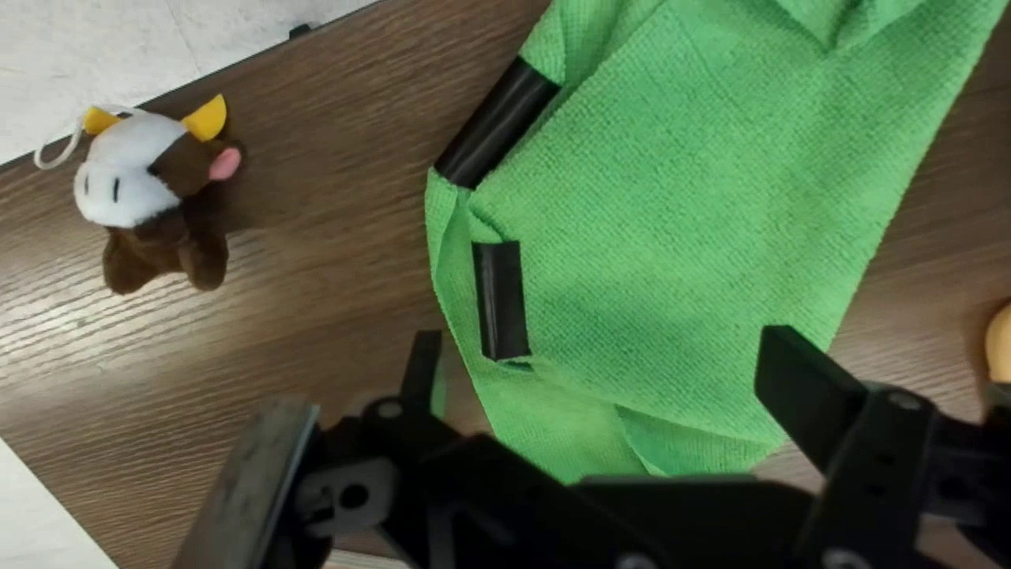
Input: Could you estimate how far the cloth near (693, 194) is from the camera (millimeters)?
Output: Around 209 mm
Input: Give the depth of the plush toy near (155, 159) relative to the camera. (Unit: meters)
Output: Around 0.197 m
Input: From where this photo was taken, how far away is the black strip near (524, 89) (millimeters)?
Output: Around 194 mm
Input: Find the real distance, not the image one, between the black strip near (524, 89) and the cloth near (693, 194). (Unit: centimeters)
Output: Around 7.1 cm
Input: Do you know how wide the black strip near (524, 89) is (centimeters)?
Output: Around 1.8 cm
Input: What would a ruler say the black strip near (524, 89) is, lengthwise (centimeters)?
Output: Around 4.8 cm
